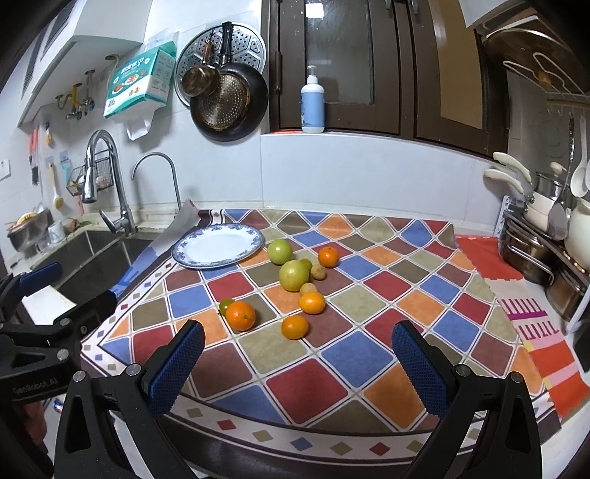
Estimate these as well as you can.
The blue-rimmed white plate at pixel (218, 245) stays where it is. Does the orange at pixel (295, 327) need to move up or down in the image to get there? up
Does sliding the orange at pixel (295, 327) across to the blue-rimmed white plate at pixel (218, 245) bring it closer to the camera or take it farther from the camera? farther
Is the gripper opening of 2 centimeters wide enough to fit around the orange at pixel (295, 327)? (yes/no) No.
